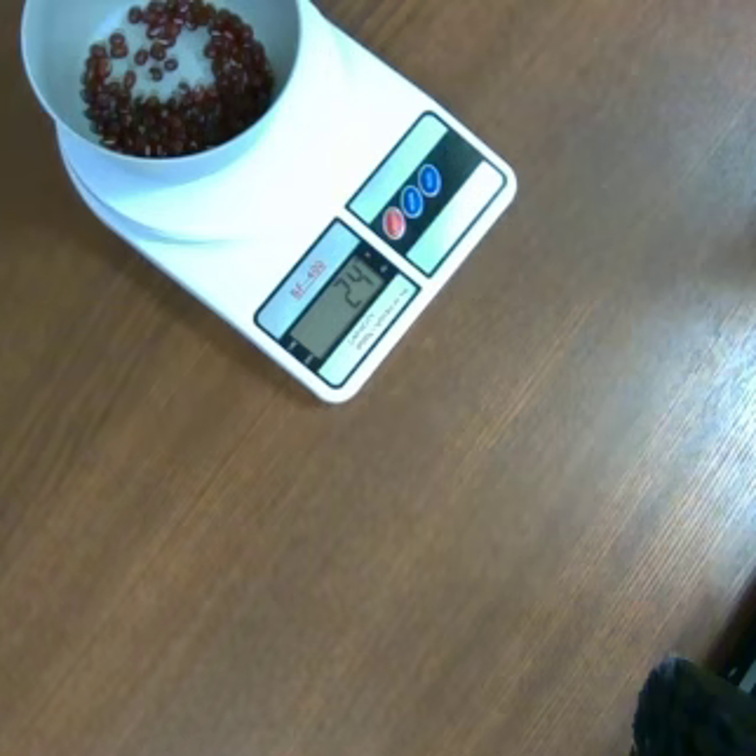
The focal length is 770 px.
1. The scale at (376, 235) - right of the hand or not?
Yes
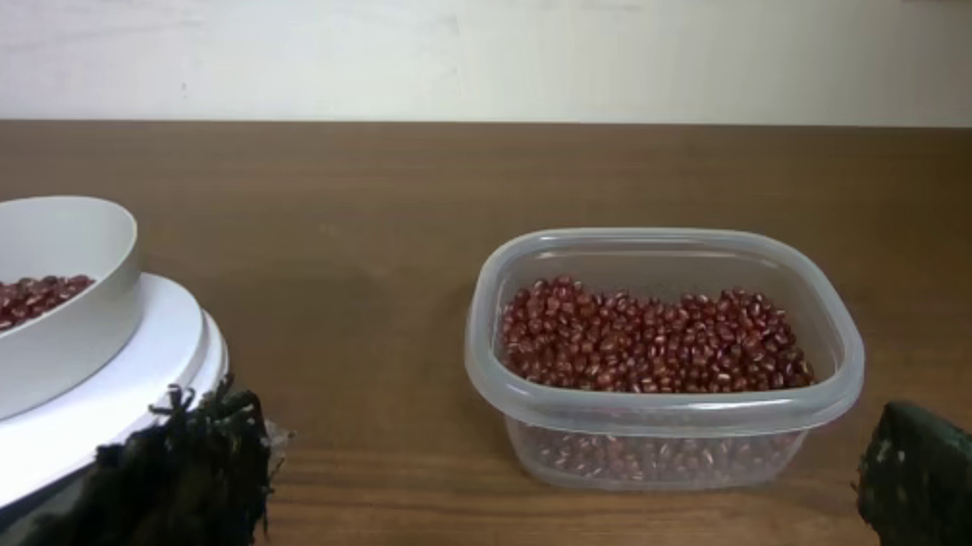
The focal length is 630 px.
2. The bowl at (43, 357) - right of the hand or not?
No
